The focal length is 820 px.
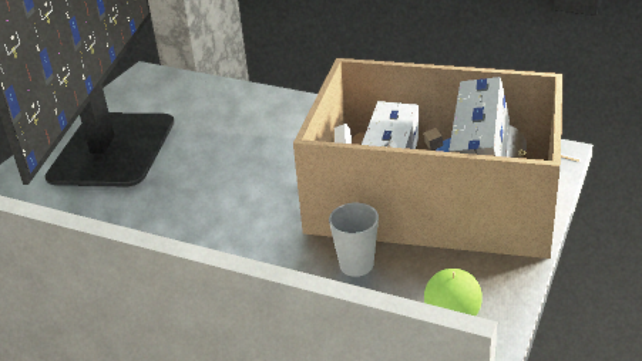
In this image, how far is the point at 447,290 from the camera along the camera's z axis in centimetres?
107.1

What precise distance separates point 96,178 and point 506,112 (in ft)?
2.275

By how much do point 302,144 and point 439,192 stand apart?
0.684ft

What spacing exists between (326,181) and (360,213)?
0.070m

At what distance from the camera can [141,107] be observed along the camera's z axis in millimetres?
1635

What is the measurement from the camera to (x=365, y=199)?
1.220 metres

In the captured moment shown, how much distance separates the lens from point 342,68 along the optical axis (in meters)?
1.388

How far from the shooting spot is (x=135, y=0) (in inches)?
62.24

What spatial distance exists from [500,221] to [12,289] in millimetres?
639

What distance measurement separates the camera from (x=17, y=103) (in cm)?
118.2

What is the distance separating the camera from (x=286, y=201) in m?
1.361

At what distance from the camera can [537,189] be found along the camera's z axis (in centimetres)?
113.0

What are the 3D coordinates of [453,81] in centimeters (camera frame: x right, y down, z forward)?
(22.0, -16.4, 134.6)

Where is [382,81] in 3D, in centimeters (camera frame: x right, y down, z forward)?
(10.4, -16.7, 138.2)

